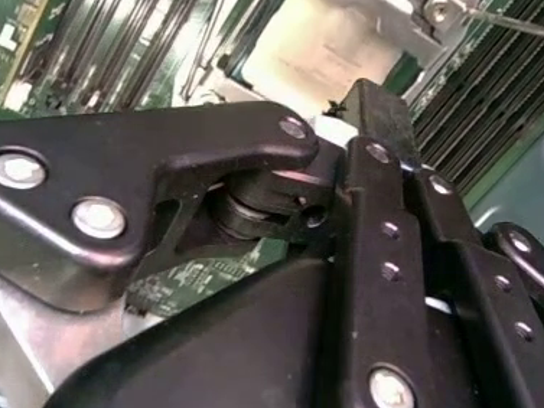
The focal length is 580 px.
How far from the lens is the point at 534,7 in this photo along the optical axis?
17.9 centimetres

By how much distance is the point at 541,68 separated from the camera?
192 millimetres

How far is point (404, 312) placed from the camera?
7.5 cm

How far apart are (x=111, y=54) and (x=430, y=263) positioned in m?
0.132

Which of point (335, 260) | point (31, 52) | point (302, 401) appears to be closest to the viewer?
point (302, 401)

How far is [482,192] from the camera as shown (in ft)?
0.734

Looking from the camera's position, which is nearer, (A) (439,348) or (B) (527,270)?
(A) (439,348)

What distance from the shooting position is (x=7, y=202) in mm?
67

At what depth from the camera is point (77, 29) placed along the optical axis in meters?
0.184

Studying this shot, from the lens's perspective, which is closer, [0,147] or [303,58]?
[0,147]

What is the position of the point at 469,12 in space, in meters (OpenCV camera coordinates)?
(0.065, -0.063, 0.179)

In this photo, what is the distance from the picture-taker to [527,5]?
7.02 inches

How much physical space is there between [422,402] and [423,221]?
0.054 meters

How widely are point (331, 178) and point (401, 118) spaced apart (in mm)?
45

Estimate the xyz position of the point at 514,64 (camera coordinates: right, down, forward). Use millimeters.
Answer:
(85, -49, 191)

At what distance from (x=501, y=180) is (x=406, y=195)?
0.116 meters

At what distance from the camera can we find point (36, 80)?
187 millimetres

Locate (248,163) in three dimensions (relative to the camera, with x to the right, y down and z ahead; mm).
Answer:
(-4, -7, 102)

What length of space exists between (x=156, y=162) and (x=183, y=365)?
0.033 meters

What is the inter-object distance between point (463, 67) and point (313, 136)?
103 millimetres

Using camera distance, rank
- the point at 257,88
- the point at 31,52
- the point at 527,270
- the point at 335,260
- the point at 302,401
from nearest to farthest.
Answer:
the point at 302,401, the point at 335,260, the point at 527,270, the point at 31,52, the point at 257,88

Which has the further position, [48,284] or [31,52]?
[31,52]

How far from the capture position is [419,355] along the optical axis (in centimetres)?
6.9
